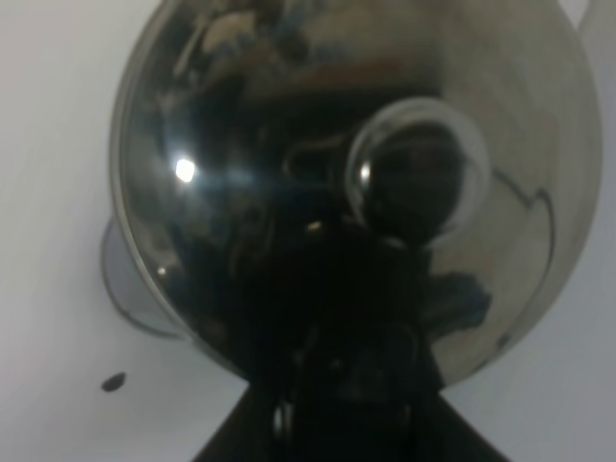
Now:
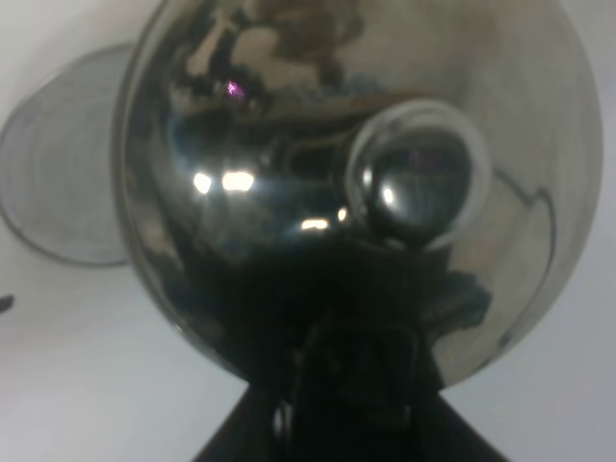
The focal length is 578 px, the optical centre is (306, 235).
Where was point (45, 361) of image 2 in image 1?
[155, 432]
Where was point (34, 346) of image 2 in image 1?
[145, 417]
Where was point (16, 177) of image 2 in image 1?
[122, 267]
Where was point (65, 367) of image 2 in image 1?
[173, 436]
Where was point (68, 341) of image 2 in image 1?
[174, 411]
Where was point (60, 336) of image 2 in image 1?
[166, 407]
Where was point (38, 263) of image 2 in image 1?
[144, 340]
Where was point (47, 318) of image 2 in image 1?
[154, 390]
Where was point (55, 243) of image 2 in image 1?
[156, 321]
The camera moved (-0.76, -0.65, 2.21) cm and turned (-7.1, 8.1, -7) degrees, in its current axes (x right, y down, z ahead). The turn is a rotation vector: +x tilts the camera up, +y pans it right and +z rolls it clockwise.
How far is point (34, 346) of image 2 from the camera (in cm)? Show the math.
In image 1: (145, 417)
Lens distortion: small
With the camera's turn undone = (145, 417) rotated by (7.1, -8.1, 7) degrees = (41, 322)
Shift in y = 322 - 346 = -24 px
Pixels from centre = 322 - 235 = 87 px
Depth = (focal length · move down - pixels from centre · move ahead) / shift = (578 · (-0.65) - 87 · 2.21) / (-24) = (-375.7 - 192.27) / (-24) = -567.97 / (-24) = 23.7 cm
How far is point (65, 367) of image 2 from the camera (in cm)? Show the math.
In image 1: (173, 436)
Lens distortion: small
With the camera's turn undone = (173, 436) rotated by (7.1, -8.1, 7) degrees = (70, 343)
Shift in y = 343 - 367 = -24 px
Pixels from centre = 343 - 235 = 108 px
Depth = (focal length · move down - pixels from centre · move ahead) / shift = (578 · (-0.65) - 108 · 2.21) / (-24) = (-375.7 - 238.68) / (-24) = -614.38 / (-24) = 25.6 cm
